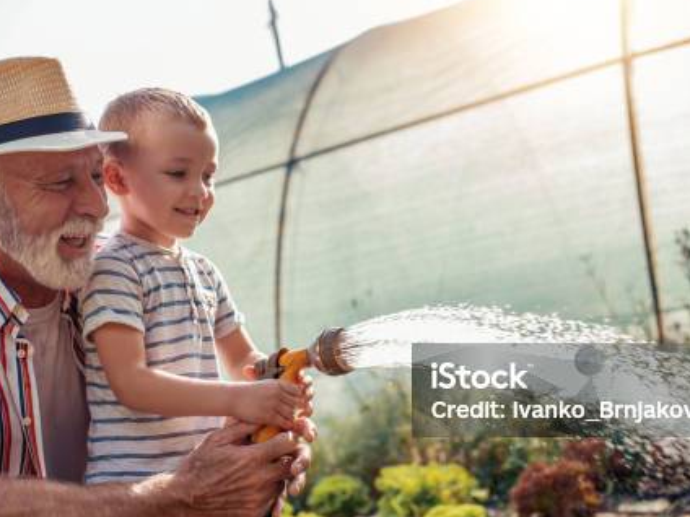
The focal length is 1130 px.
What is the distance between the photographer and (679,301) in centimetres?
532

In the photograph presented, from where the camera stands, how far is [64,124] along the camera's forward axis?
2.68m

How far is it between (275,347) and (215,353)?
11.6 ft

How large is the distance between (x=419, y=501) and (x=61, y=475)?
10.6ft

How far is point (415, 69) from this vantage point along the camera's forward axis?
5856mm

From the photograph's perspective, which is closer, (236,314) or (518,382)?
(236,314)

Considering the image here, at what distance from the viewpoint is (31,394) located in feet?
8.49

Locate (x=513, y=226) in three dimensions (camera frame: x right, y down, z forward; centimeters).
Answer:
(83, -16, 560)

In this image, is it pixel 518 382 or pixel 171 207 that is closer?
pixel 171 207

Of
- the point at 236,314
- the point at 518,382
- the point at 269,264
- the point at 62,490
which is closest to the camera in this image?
the point at 62,490

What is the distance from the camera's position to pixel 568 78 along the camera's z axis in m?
5.37

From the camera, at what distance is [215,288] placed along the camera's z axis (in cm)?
289

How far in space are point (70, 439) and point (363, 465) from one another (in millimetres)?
3753

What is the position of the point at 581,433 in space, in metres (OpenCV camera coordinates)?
(1.11, 0.82, 5.33)

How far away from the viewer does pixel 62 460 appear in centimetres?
278

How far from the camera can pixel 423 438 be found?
6.28 meters

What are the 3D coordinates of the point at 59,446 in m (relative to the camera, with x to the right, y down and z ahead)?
(-0.70, 0.46, 2.77)

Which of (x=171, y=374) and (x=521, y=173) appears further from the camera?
(x=521, y=173)

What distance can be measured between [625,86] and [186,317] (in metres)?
3.20

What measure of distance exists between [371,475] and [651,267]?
2.06 m

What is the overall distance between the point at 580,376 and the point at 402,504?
1274mm

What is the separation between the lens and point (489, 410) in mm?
5858

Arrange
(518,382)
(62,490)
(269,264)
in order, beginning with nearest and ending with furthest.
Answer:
(62,490)
(518,382)
(269,264)
